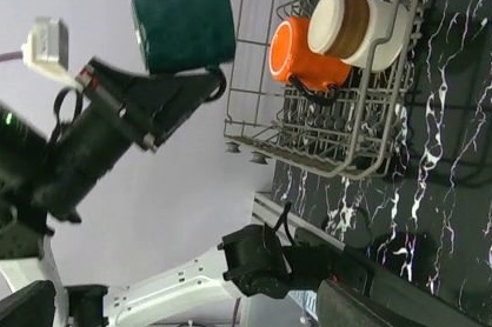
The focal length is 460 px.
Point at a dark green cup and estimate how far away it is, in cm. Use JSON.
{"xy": [181, 13], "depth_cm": 40.6}
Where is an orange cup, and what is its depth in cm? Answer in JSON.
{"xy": [320, 72], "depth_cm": 59.0}
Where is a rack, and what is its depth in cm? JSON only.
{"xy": [325, 137], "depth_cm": 66.4}
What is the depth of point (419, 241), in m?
0.482
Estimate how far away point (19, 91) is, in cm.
78.1
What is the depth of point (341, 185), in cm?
62.9
